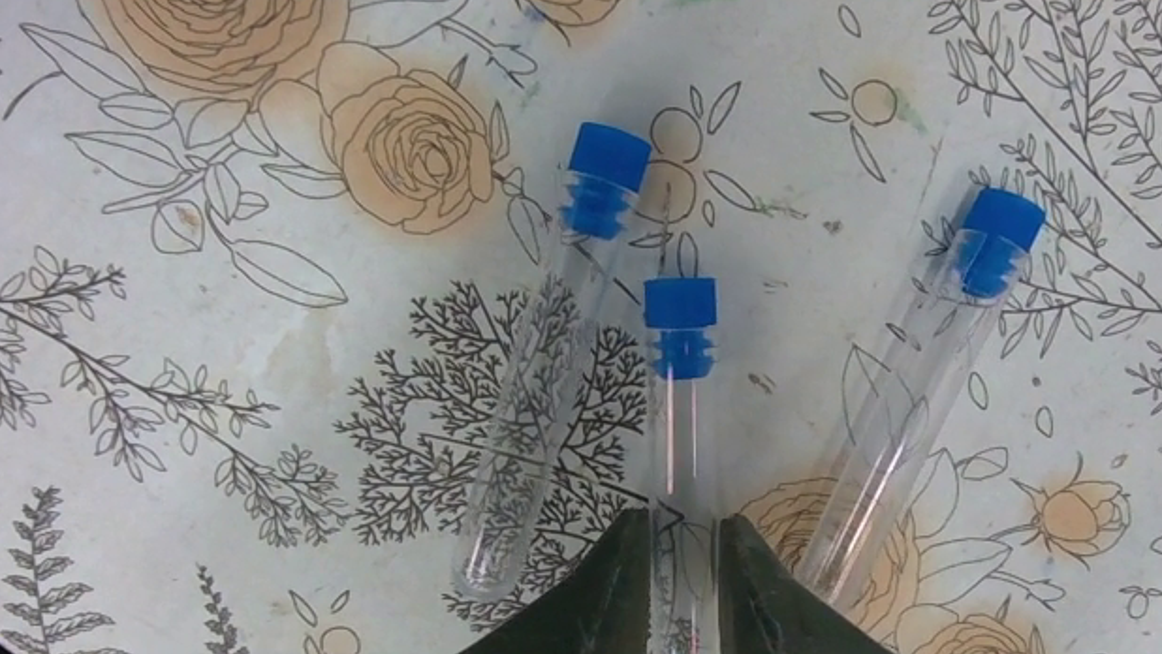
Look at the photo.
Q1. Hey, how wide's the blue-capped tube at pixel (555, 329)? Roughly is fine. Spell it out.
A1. Fourteen millimetres

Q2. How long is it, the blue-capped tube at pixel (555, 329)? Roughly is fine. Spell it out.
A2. Eighty-eight millimetres

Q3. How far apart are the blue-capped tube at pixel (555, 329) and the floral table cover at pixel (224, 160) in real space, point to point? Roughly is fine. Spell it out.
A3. Sixty-two millimetres

